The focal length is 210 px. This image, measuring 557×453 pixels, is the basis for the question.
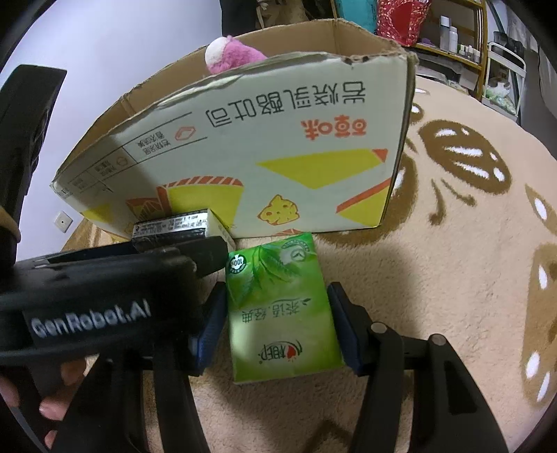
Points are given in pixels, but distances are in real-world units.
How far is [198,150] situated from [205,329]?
7.3cm

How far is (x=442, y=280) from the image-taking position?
0.105m

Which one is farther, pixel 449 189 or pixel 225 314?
pixel 449 189

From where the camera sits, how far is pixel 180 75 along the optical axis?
0.516ft

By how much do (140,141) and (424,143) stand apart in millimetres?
226

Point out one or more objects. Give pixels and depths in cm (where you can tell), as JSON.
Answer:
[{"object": "beige carpet", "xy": [452, 244], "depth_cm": 11.4}, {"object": "green tissue pack", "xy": [278, 313], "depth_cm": 9.4}, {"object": "red bag", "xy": [400, 17]}]

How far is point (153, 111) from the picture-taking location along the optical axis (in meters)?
0.061

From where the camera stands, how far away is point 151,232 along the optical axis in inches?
4.74

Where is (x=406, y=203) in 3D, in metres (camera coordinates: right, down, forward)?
(0.096, -0.021, 0.139)

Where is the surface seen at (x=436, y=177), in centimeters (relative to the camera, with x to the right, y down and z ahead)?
(13.4, -4.6, 14.3)

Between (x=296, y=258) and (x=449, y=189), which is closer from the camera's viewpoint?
(x=296, y=258)

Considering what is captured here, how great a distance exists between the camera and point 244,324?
0.094 meters

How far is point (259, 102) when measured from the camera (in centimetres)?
6.3

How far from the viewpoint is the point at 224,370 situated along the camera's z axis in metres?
0.108

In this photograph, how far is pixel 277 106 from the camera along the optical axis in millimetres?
64

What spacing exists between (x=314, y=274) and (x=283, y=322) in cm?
2.8

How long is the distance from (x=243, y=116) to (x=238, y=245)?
0.101m

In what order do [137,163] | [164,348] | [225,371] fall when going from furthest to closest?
[225,371], [137,163], [164,348]
